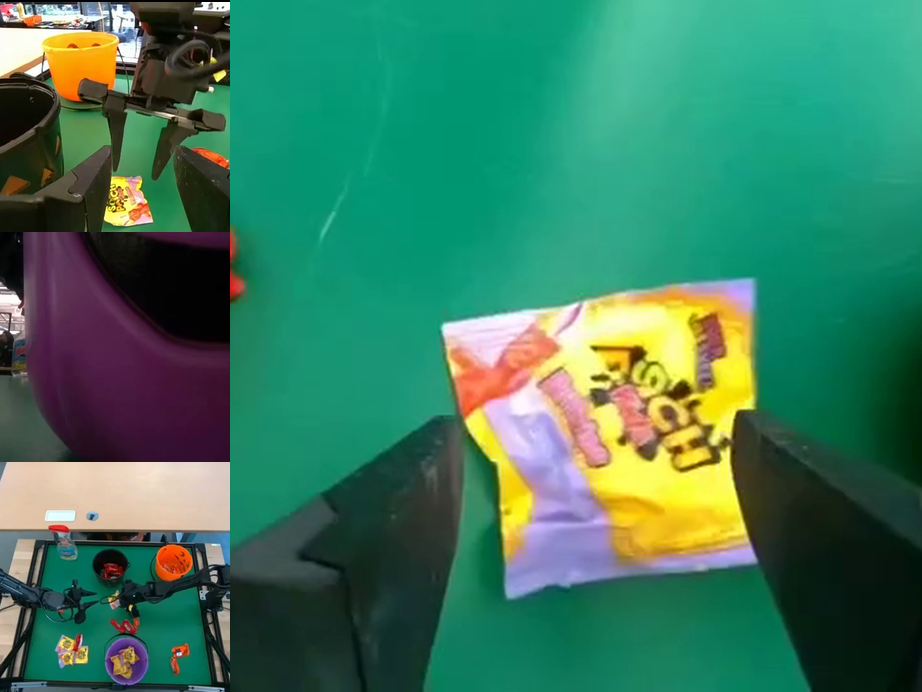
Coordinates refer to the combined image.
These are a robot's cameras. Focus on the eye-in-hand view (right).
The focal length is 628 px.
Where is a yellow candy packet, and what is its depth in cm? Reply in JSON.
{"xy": [615, 433], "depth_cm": 13.6}
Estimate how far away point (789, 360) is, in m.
0.18
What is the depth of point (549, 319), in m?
0.16
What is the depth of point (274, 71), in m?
0.17
